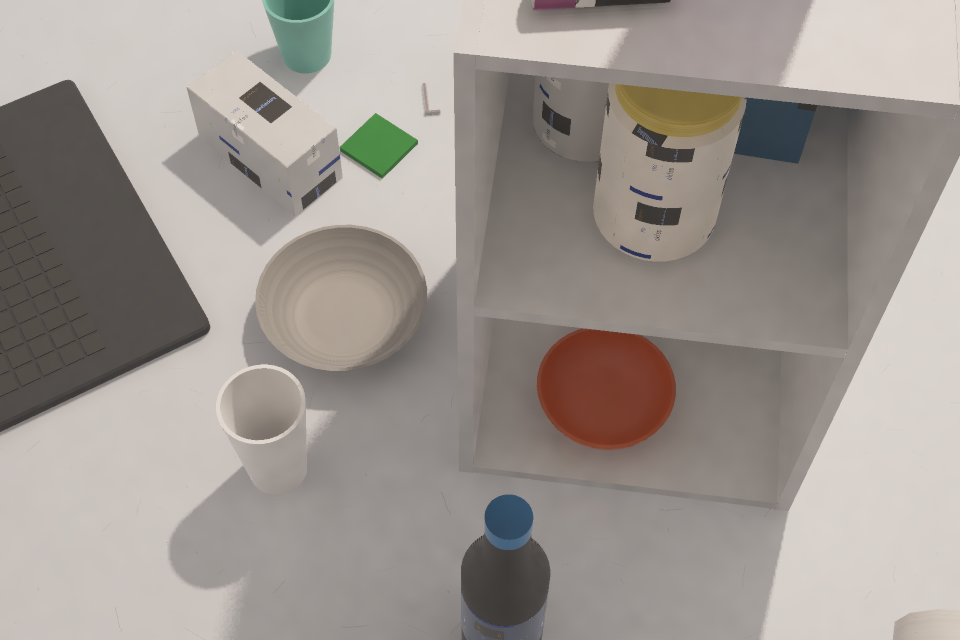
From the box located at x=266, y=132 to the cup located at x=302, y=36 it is 123mm.
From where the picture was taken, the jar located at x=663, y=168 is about 857mm away.
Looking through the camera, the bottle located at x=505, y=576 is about 923mm away.
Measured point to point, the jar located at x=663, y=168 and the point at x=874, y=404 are 423mm apart.
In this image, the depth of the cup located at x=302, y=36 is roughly 1305mm.
